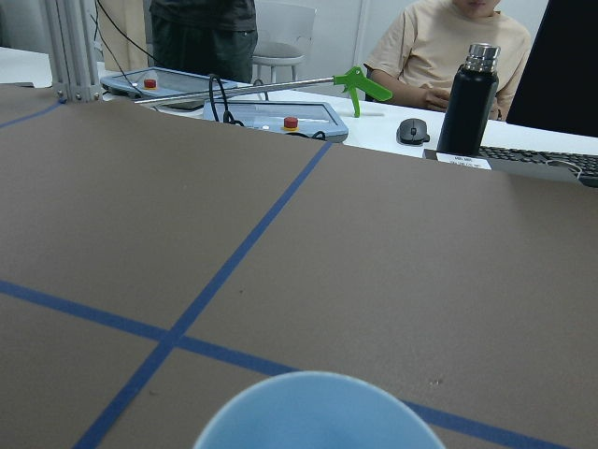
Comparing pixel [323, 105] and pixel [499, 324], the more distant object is pixel [323, 105].
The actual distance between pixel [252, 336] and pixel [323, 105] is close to thirty-four inches.
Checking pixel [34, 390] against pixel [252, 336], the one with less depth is pixel [34, 390].
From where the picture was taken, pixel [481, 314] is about twelve inches away.
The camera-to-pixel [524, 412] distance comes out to nine inches.
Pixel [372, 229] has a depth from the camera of sixteen inches.
